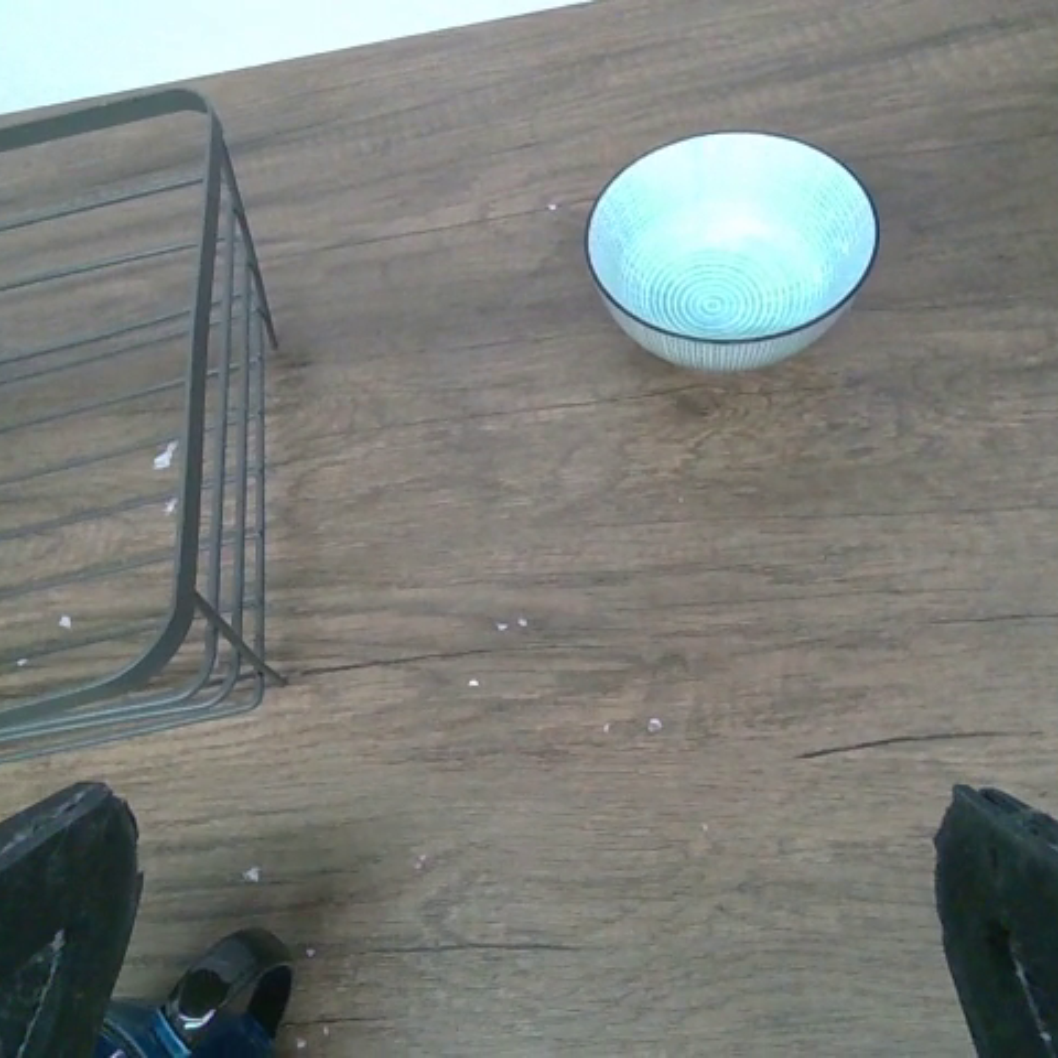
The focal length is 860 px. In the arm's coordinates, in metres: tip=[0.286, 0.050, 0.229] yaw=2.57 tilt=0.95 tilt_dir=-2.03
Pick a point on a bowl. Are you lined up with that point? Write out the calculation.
Bowl: at (730, 241)
Spot straight below the gripper: (634, 949)
Gap right in the picture ≈ 0.060 m
Gap up in the picture ≈ 0.281 m
Picture right, in the arm's axes = (cos(yaw), sin(yaw)) = (cos(2.57), sin(2.57)) = (-0.841, 0.541)
Picture up, in the arm's axes = (-sin(yaw), cos(yaw)) = (-0.541, -0.841)
Move = gap right * picture right + gap up * picture up = 0.060 * (-0.841, 0.541) + 0.281 * (-0.541, -0.841) = (-0.202, -0.204) m
New position = tip + move = (0.286, 0.050) + (-0.202, -0.204) = (0.084, -0.154) m
Length of the move = sqrt((-0.202)^2 + (-0.204)^2) = 0.287 m
Lined up (within 0.02 m)? 0.287 >= 0.02, so no
